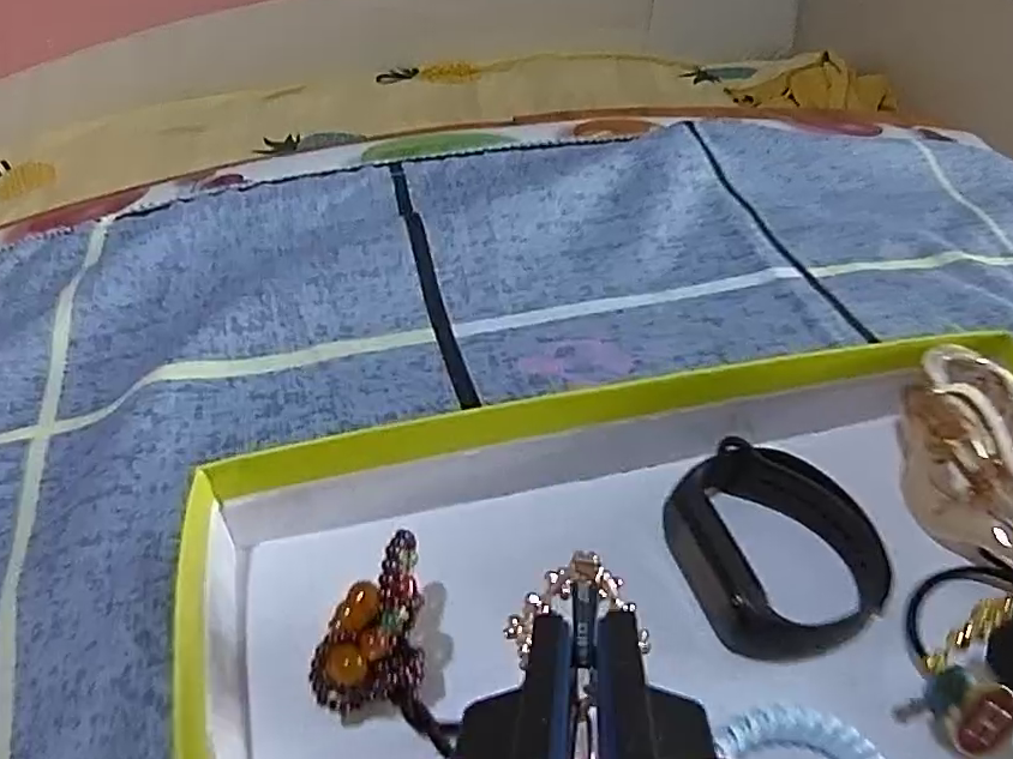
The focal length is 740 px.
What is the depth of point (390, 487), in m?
0.196
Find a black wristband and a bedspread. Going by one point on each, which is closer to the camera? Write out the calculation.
Black wristband: pixel (766, 477), depth ≈ 20.8 cm
Bedspread: pixel (19, 721), depth ≈ 14.4 cm
Depths: 14.4 < 20.8
Closer: bedspread
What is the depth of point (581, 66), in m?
1.192
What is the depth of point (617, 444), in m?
0.213
